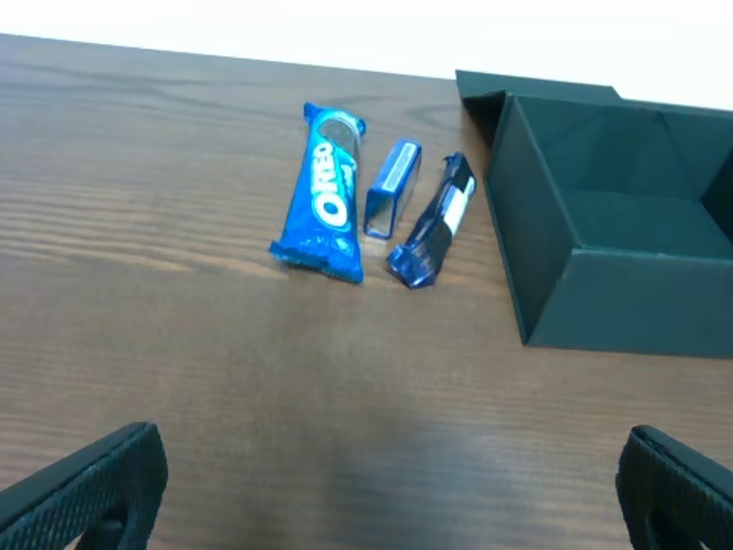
<question>Can you tell how much farther the camera is from the spot at (533, 205) than from the spot at (591, 526)? [cm] Answer in a sentence.</question>
<answer>Depth-wise, the spot at (533, 205) exceeds the spot at (591, 526) by 8.2 centimeters.</answer>
<question>how about the spot at (628, 396), is it farther than 12 centimeters from the camera
(Y/N)</question>
<answer>Y</answer>
<question>What's nearer the camera in this picture, the spot at (689, 335) or the spot at (416, 135)? Answer in a sentence.</question>
<answer>For the spot at (689, 335) versus the spot at (416, 135), closer to the camera is the spot at (689, 335).</answer>
<question>The spot at (148, 185) closer than the spot at (605, 49)? (Y/N)</question>
<answer>Y</answer>
